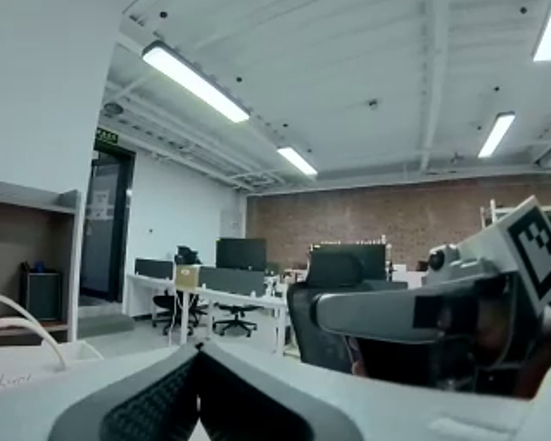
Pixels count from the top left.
I want to know how far pixel (x=190, y=45) is from the camera.
Options: 1.89 meters | 3.31 meters
1.89 meters
Estimate, in the real 3D scene, the distance from pixel (x=164, y=127) to pixel (x=142, y=182).
Options: 1.65 meters | 0.96 meters
0.96 meters
For pixel (x=251, y=215) and pixel (x=164, y=127), how much farther from the camera is the first?
Options: 0.76 meters | 1.26 meters | 0.46 meters | 2.09 meters
2.09 meters
Is pixel (x=196, y=203) in front of pixel (x=220, y=127), as seen from the camera?
Options: Yes | No
No
Can you estimate how far pixel (x=220, y=127) is from pixel (x=149, y=229)?
Options: 2.98 meters | 1.87 meters
1.87 meters
depth of pixel (x=149, y=229)
Options: 21.05 meters | 3.64 meters | 6.53 meters | 11.72 meters
3.64 meters
Checking: how far is pixel (x=142, y=182) from my camera right now?
Options: 0.86 meters | 3.57 meters | 0.42 meters | 1.75 meters
3.57 meters
